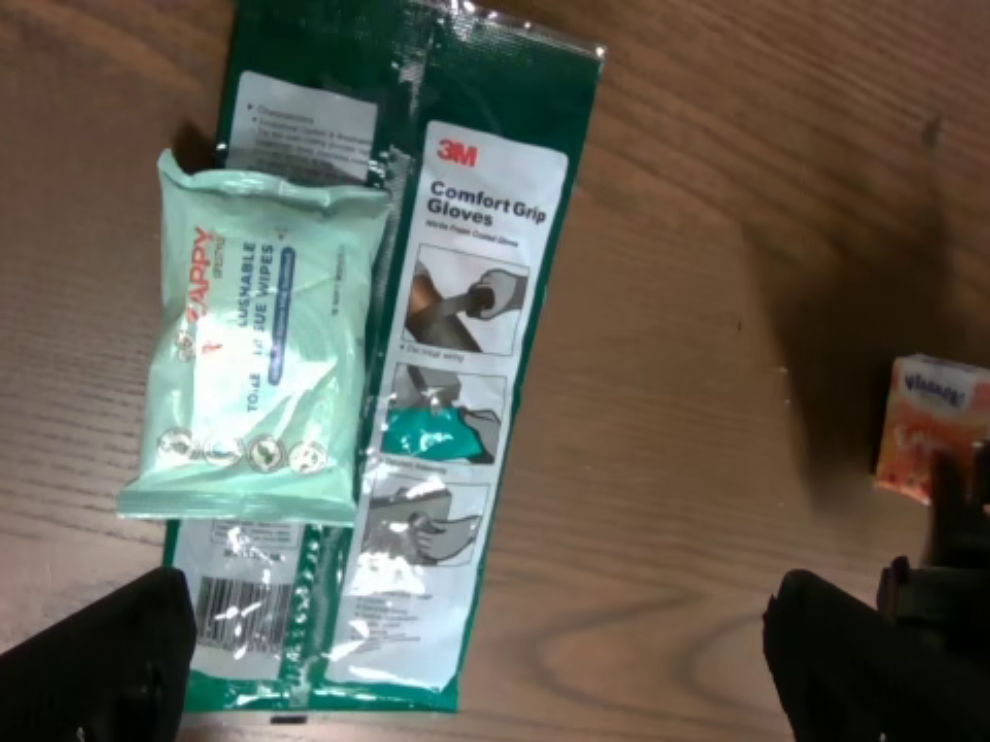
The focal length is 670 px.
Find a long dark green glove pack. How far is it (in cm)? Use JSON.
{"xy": [417, 99], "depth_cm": 25.0}
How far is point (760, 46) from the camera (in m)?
0.298
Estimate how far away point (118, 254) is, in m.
0.244
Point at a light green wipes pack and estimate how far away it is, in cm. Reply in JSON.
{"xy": [271, 240], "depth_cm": 22.5}
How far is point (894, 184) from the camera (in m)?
0.335
